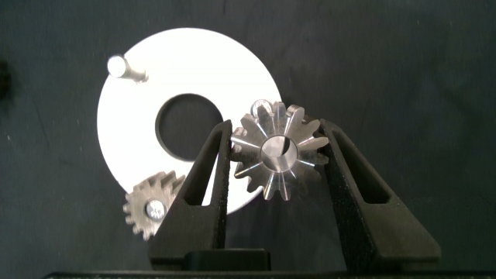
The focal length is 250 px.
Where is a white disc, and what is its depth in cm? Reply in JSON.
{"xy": [195, 62], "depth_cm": 17.8}
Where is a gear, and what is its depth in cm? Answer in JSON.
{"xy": [287, 166], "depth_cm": 10.4}
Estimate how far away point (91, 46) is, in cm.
18.4
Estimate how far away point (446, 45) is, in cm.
17.4
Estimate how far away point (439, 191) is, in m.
0.185
